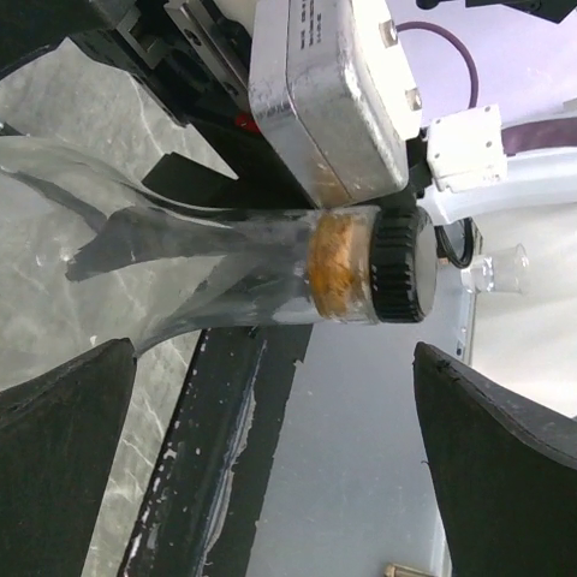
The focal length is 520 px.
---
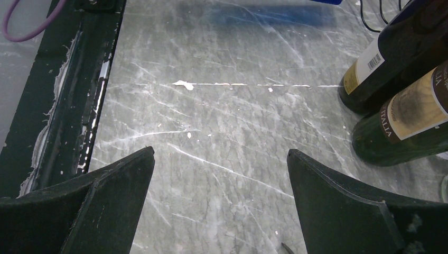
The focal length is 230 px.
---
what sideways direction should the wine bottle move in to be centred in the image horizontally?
left
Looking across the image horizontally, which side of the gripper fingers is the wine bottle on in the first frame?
left
